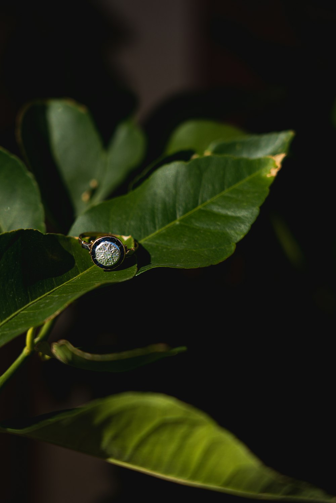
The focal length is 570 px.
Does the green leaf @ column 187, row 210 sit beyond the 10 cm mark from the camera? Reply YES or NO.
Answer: YES
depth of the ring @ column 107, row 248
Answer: About 20.1 cm.
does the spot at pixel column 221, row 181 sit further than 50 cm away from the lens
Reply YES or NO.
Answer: NO
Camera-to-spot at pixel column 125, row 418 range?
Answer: 18.3 cm, roughly.
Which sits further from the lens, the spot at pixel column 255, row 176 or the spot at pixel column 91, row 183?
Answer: That would be the spot at pixel column 91, row 183.
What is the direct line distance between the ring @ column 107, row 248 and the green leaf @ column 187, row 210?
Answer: 3.7 cm
